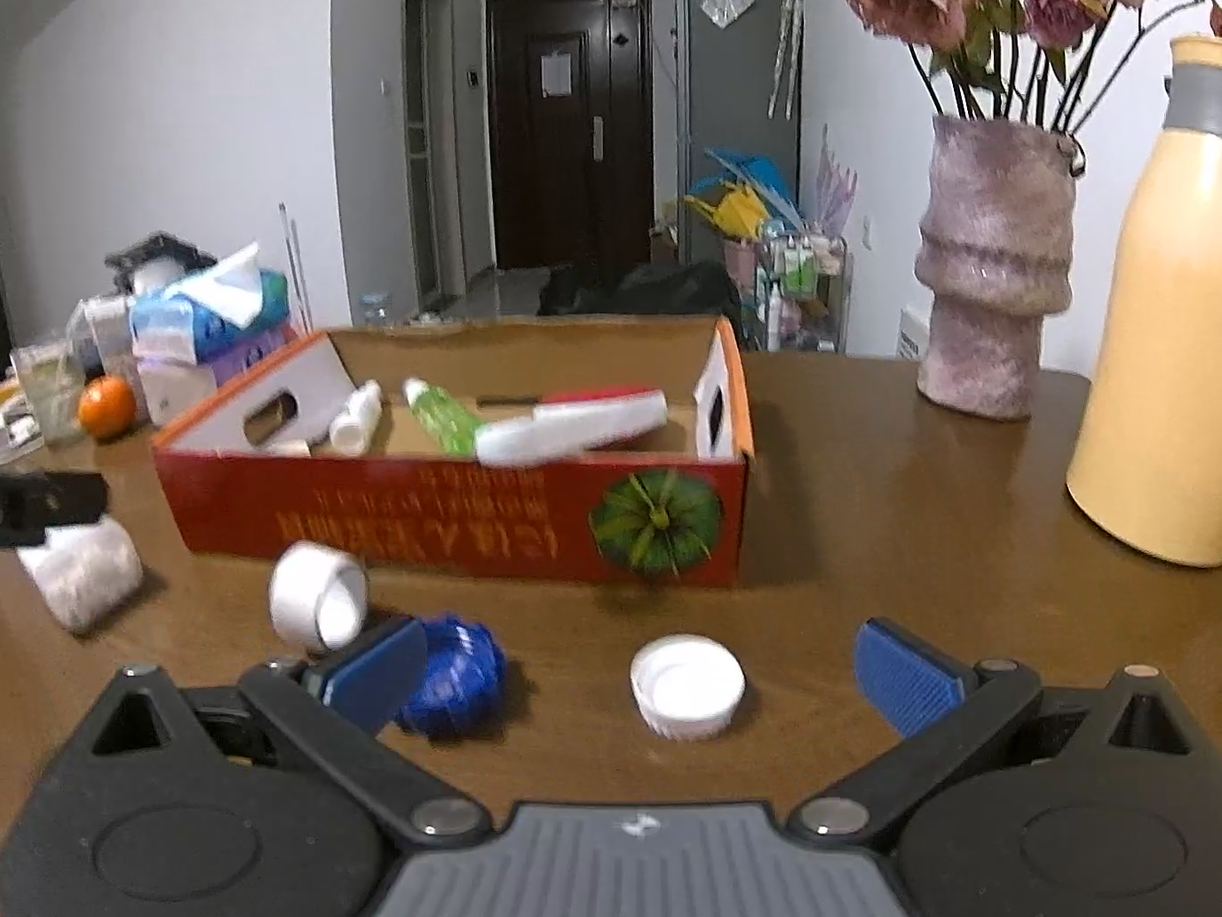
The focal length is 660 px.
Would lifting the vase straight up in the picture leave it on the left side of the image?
no

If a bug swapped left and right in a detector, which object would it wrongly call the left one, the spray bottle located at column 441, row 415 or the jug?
the jug

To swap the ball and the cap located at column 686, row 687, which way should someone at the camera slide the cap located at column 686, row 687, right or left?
left

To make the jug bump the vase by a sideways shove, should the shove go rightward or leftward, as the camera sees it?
leftward

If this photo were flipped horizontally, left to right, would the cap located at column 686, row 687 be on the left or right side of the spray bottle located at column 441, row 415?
left

